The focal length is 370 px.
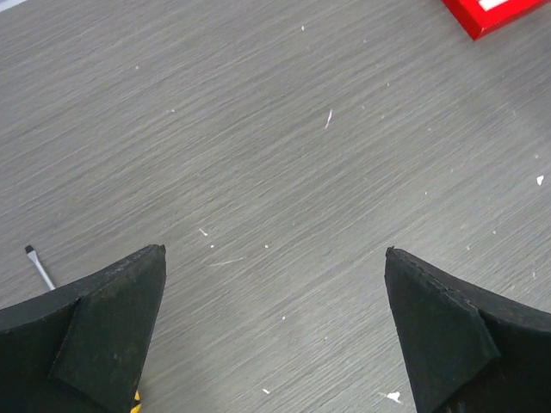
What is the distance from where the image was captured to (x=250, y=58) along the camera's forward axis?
17.23 inches

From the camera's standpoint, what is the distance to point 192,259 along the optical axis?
14.98 inches

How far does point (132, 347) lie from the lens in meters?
0.115

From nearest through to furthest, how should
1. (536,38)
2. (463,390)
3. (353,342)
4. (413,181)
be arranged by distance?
1. (463,390)
2. (353,342)
3. (413,181)
4. (536,38)

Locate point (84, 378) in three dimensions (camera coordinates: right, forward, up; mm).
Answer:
(-45, 88, -41)

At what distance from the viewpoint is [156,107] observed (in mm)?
422

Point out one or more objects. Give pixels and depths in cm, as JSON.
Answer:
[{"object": "table", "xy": [259, 129], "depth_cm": 41.5}]

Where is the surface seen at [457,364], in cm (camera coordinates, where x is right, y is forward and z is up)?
(4.4, 8.8, -3.8)

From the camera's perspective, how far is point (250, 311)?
36.8cm

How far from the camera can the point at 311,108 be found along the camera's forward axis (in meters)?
0.421

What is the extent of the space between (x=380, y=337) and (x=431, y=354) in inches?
10.96

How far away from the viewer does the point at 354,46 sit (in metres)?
0.441

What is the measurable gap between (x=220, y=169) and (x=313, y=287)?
0.159 m

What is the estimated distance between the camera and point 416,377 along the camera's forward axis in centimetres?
11.5

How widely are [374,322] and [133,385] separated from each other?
0.957ft

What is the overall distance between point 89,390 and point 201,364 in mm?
287

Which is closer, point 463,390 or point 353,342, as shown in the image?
point 463,390

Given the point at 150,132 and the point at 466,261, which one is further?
the point at 150,132
